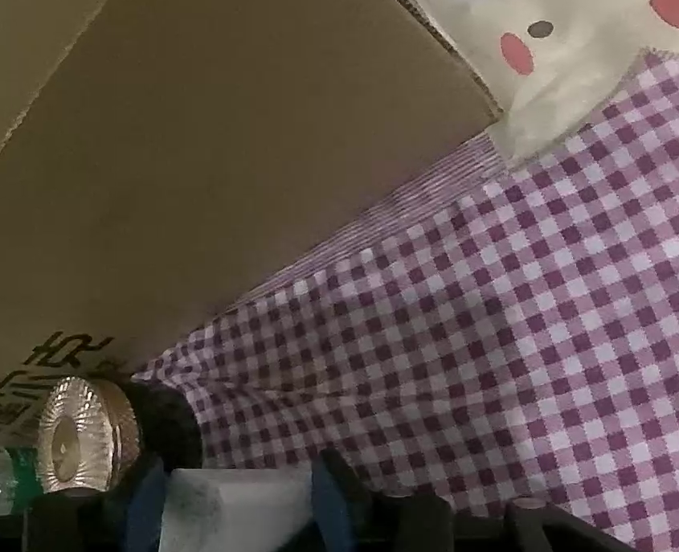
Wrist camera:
Operator: Let me know the depth of the surface at (x=336, y=1). Give it in centimetres.
Robot: 10.9
Operator: i need the depth for the white plug at pixel (x=236, y=519)
Give it in centimetres.
Robot: 12.2
Operator: Depth estimate for the surface at (x=157, y=239), please. Give it in centimetres.
Robot: 15.8
Operator: Between the surface at (x=127, y=513) and the white plug at pixel (x=236, y=519), what's the distance? Give it in centimetres.
Robot: 4.2
